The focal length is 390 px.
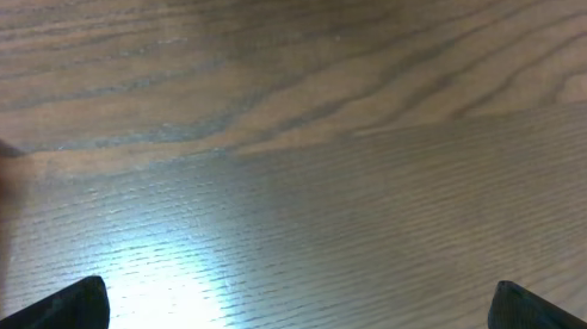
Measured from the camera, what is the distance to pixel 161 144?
22.8cm

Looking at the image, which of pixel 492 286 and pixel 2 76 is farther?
pixel 492 286

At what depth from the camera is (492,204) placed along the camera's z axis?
26.4cm

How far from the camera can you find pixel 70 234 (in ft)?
0.748

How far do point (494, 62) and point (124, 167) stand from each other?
241mm

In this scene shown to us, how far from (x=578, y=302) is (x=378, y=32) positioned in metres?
0.251

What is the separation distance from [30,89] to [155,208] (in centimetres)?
9.4

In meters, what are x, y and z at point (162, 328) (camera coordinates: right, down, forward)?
(-0.082, 0.104, 0.243)

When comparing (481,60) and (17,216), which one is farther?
(481,60)

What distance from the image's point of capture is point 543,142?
0.864ft

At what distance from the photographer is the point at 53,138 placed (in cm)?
22.0

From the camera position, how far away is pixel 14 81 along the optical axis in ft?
0.699

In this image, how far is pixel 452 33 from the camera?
0.799 ft

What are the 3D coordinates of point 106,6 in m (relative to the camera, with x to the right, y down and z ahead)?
(-0.103, -0.087, 0.214)

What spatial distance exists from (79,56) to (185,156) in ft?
0.261

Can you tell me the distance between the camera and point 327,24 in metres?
0.232

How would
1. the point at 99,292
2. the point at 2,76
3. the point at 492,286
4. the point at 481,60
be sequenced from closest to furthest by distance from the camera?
the point at 99,292 → the point at 2,76 → the point at 481,60 → the point at 492,286

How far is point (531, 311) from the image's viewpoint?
7.9 cm

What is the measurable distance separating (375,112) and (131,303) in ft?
0.631

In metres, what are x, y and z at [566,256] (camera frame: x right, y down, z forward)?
(0.201, 0.068, 0.279)

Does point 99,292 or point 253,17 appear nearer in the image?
point 99,292

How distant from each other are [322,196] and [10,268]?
0.190 m

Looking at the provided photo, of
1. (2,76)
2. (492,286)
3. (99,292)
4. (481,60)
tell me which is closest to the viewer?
(99,292)
